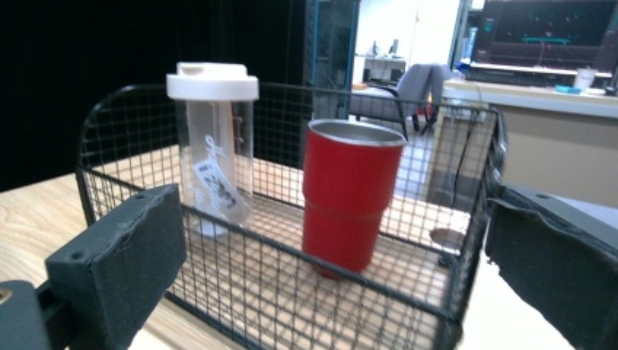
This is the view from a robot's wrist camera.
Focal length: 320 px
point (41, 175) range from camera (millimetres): 1045
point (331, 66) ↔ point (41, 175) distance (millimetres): 1399
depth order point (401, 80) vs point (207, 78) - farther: point (401, 80)
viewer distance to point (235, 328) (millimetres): 248
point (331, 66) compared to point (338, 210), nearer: point (338, 210)
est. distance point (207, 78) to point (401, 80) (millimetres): 3308
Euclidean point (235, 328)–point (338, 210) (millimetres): 124
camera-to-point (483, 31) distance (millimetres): 1643
